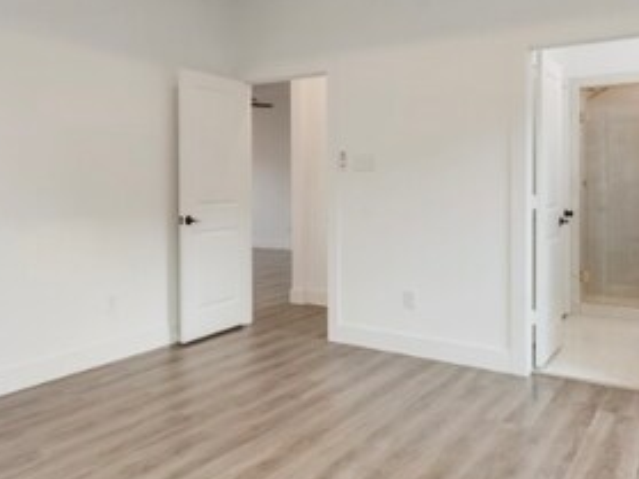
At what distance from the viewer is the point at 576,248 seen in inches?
249

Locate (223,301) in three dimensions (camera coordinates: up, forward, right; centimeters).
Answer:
(-49, 524, -81)

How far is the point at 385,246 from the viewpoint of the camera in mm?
4781

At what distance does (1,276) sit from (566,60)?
4.86 metres

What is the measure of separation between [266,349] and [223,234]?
1.02 metres

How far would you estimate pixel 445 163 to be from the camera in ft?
14.7

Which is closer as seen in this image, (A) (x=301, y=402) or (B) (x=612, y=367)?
(A) (x=301, y=402)

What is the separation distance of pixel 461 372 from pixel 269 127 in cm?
786

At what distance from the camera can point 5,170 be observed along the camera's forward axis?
3.66 meters

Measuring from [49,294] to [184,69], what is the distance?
1.97 m

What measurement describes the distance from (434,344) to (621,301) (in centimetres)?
262

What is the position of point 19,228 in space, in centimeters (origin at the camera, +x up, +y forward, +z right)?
(7, 378, -184)

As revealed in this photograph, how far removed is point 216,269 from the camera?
5151 millimetres

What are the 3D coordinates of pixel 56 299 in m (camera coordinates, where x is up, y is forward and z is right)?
(-0.37, 4.03, -1.70)

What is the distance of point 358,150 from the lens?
483 cm

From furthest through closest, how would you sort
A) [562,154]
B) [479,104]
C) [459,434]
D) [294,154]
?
[294,154] → [562,154] → [479,104] → [459,434]

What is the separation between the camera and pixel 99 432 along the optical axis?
324 cm

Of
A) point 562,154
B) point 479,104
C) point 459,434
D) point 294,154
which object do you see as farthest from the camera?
point 294,154

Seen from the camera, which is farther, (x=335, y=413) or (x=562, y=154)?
(x=562, y=154)

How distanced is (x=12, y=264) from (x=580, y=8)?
3793mm

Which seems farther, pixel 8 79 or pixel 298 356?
pixel 298 356

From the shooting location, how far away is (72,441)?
313 cm

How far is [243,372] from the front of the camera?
425cm
